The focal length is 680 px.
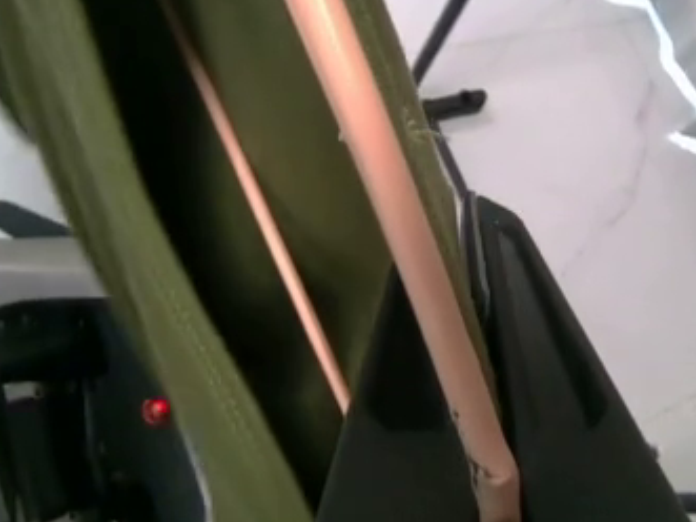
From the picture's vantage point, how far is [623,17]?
4.844 feet

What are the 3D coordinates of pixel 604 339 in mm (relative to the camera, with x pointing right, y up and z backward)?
(468, -144, -1207)

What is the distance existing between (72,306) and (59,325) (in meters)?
0.028

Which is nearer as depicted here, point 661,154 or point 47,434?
point 47,434

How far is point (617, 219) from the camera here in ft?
4.266

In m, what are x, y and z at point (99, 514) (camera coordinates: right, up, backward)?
(-0.280, -0.288, -0.800)

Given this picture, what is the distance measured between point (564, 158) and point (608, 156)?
10.4cm

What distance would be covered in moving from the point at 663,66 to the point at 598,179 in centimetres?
37.0

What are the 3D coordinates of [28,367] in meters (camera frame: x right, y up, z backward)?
(-0.357, -0.119, -0.791)

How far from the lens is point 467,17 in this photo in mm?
1375

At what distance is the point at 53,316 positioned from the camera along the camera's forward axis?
792mm

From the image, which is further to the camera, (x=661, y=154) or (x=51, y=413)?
(x=661, y=154)

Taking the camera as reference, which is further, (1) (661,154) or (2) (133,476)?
(1) (661,154)

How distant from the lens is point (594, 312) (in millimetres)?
1221

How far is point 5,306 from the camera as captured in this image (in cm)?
76.6

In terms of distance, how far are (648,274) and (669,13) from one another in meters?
0.631

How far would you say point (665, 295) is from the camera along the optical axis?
1.267 meters

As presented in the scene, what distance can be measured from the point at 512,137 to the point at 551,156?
3.52 inches

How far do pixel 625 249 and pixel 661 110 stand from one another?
361mm

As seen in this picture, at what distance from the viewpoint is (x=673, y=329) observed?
4.094ft

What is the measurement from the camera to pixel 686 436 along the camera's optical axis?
118.0cm
